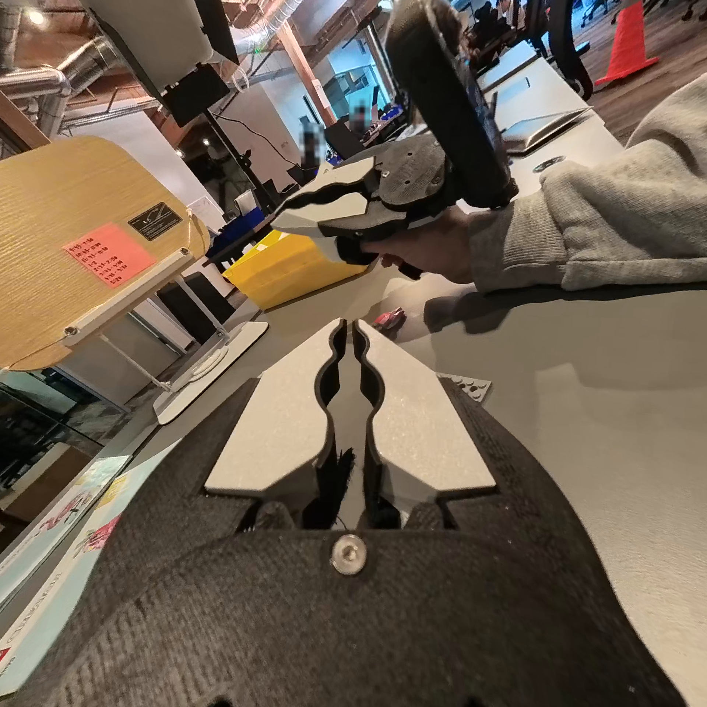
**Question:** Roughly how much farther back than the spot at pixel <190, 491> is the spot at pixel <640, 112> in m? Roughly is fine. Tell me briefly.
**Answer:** by 1.83 m

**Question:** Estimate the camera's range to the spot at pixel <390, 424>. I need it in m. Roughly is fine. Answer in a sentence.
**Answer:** It's about 0.08 m away.

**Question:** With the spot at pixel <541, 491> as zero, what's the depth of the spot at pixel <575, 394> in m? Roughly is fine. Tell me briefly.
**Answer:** by 0.09 m

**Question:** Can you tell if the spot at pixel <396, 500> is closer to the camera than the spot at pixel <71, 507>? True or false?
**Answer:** true

